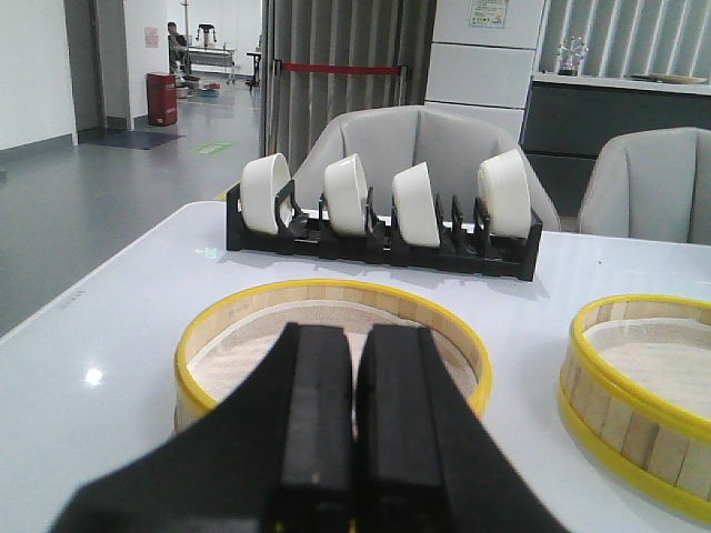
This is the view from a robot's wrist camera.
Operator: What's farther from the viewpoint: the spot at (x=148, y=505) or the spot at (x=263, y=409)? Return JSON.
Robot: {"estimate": "spot at (x=263, y=409)"}
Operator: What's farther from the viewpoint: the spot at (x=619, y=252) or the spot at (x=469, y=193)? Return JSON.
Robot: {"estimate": "spot at (x=469, y=193)"}
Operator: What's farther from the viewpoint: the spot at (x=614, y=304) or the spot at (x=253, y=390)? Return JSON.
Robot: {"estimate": "spot at (x=614, y=304)"}
